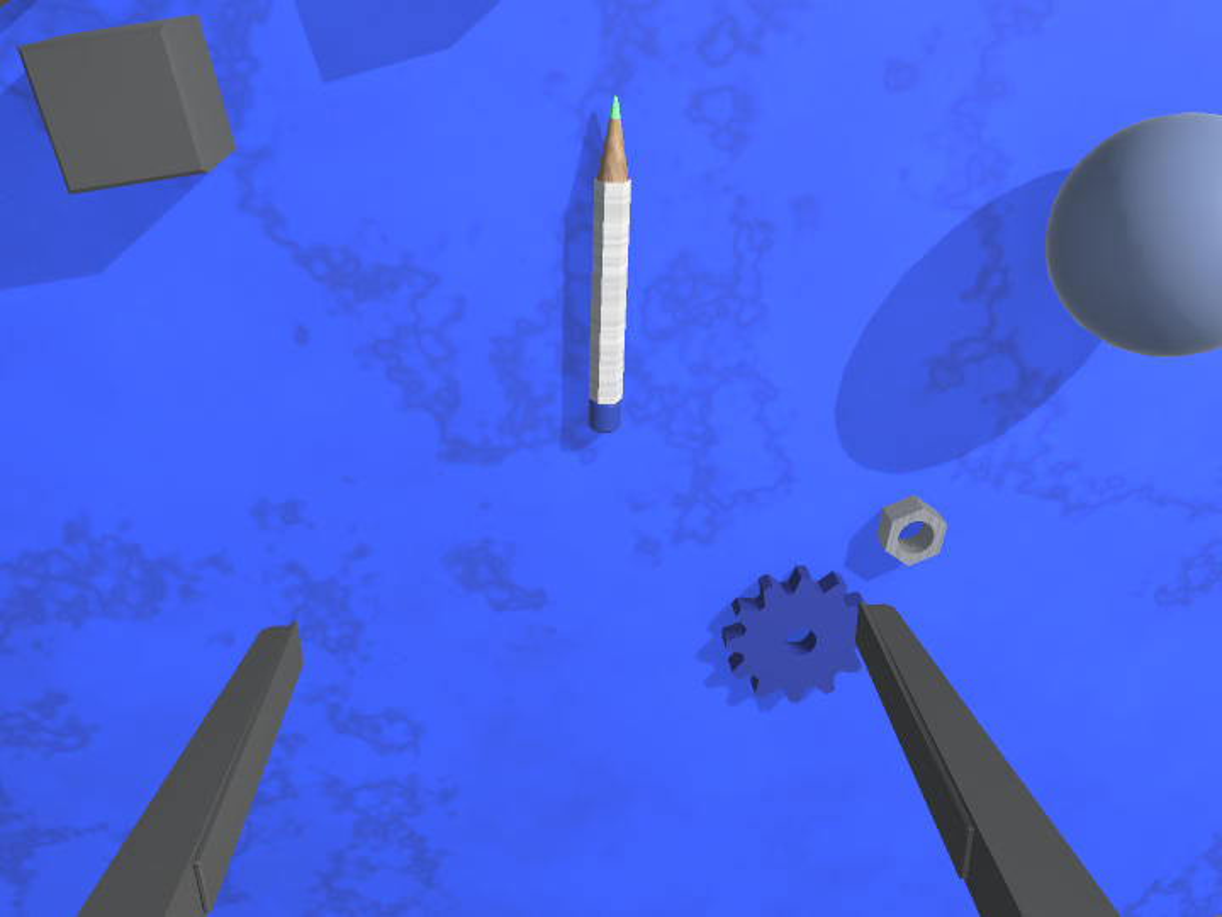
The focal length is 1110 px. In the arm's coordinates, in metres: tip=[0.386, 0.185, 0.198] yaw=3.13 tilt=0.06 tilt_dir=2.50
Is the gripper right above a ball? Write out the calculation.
Ball: pixel (1144, 238)
Where the gripper would land: (528, 199)
Offset right in the picture ≈ 0.155 m
Offset up in the picture ≈ -0.002 m
Picture right, in the arm's axes = (cos(yaw), sin(yaw)) = (cos(3.13), sin(3.13)) = (-1.000, 0.012)
Picture up, in the arm's axes = (-sin(yaw), cos(yaw)) = (-0.012, -1.000)
Move = offset right · picture right + offset up · picture up = 0.155 · (-1.000, 0.012) + (-0.002) · (-0.012, -1.000) = (-0.155, 0.004) m
Goal = tip + move = (0.386, 0.185) + (-0.155, 0.004) = (0.231, 0.189) m
Distance to move = √((-0.155)² + 0.004²) = 0.155 m
Lined up (within 0.02 m)? 0.155 ≥ 0.02, so no
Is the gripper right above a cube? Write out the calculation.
Cube: pixel (129, 102)
Where the gripper would land: (528, 199)
Offset right in the picture ≈ -0.096 m
Offset up in the picture ≈ 0.034 m
Picture right, in the arm's axes = (cos(yaw), sin(yaw)) = (cos(3.13), sin(3.13)) = (-1.000, 0.012)
Picture up, in the arm's axes = (-sin(yaw), cos(yaw)) = (-0.012, -1.000)
Move = offset right · picture right + offset up · picture up = -0.096 · (-1.000, 0.012) + 0.034 · (-0.012, -1.000) = (0.096, -0.035) m
Goal = tip + move = (0.386, 0.185) + (0.096, -0.035) = (0.482, 0.150) m
Distance to move = √(0.096² + (-0.035)²) = 0.102 m
Lined up (within 0.02 m)? 0.102 ≥ 0.02, so no
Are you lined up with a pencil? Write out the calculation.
Pencil: pixel (610, 281)
Where the gripper would land: (528, 199)
Offset right in the picture ≈ 0.022 m
Offset up in the picture ≈ -0.023 m
Picture right, in the arm's axes = (cos(yaw), sin(yaw)) = (cos(3.13), sin(3.13)) = (-1.000, 0.012)
Picture up, in the arm's axes = (-sin(yaw), cos(yaw)) = (-0.012, -1.000)
Move = offset right · picture right + offset up · picture up = 0.022 · (-1.000, 0.012) + (-0.023) · (-0.012, -1.000) = (-0.022, 0.023) m
Goal = tip + move = (0.386, 0.185) + (-0.022, 0.023) = (0.364, 0.208) m
Distance to move = √((-0.022)² + 0.023²) = 0.032 m
Lined up (within 0.02 m)? 0.032 ≥ 0.02, so no
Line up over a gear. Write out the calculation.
Gear: pixel (786, 615)
Where the gripper would land: (528, 199)
Offset right in the picture ≈ 0.083 m
Offset up in the picture ≈ -0.144 m
Picture right, in the arm's axes = (cos(yaw), sin(yaw)) = (cos(3.13), sin(3.13)) = (-1.000, 0.012)
Picture up, in the arm's axes = (-sin(yaw), cos(yaw)) = (-0.012, -1.000)
Move = offset right · picture right + offset up · picture up = 0.083 · (-1.000, 0.012) + (-0.144) · (-0.012, -1.000) = (-0.081, 0.145) m
Goal = tip + move = (0.386, 0.185) + (-0.081, 0.145) = (0.305, 0.330) m
Distance to move = √((-0.081)² + 0.145²) = 0.166 m
Already lined up (within 0.02 m)? 0.166 ≥ 0.02, so no
